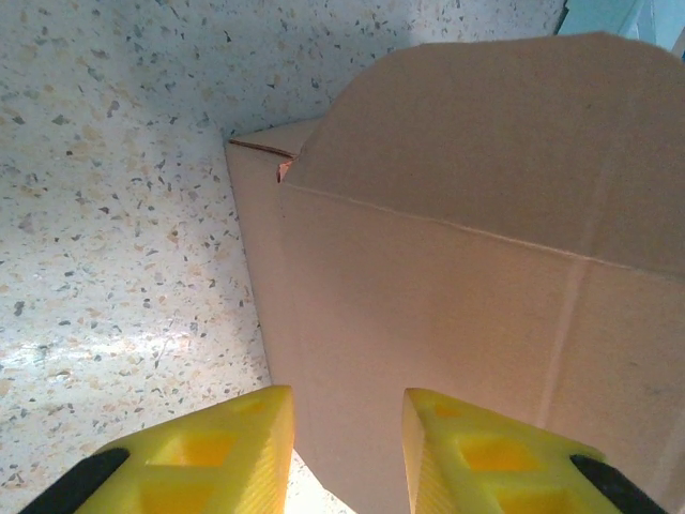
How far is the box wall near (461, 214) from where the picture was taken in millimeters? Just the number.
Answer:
80
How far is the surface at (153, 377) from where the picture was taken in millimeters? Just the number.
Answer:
152
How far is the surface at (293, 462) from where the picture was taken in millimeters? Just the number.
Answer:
228
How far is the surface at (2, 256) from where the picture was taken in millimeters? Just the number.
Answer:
110
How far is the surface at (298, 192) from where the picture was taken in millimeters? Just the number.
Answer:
108
